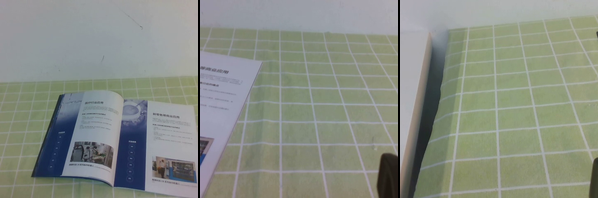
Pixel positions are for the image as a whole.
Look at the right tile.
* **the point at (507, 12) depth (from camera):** 569 millimetres
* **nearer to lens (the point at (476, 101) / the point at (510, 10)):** the point at (476, 101)
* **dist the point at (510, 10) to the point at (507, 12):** 7 millimetres
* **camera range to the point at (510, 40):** 528 millimetres
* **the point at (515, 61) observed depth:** 469 millimetres
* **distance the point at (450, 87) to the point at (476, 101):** 60 millimetres
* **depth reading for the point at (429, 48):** 557 millimetres
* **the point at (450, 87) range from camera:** 433 millimetres
